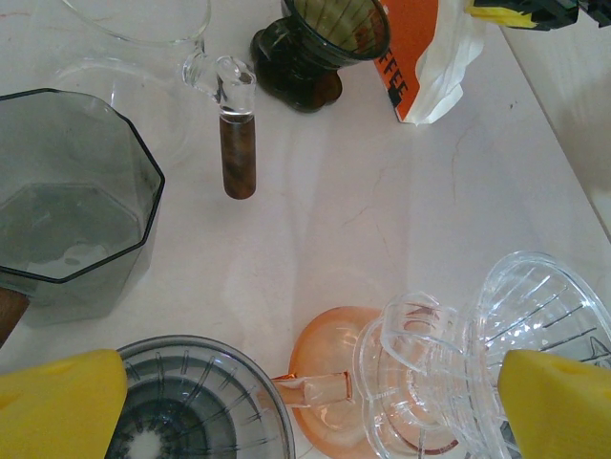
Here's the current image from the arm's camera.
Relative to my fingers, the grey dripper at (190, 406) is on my left.
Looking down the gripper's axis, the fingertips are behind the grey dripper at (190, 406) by 2.5in.
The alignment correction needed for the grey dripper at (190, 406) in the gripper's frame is 2.4in to the left and 3.7in down.
